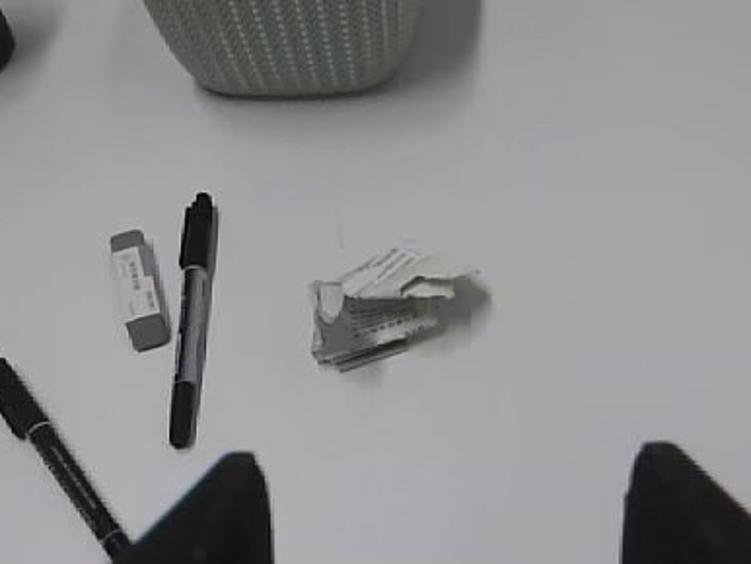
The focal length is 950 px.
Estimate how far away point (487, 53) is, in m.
0.53
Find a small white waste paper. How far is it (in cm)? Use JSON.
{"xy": [380, 308], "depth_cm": 40.9}
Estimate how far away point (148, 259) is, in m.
0.44
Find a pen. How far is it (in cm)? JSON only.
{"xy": [203, 216], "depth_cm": 45.6}
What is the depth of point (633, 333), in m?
0.41
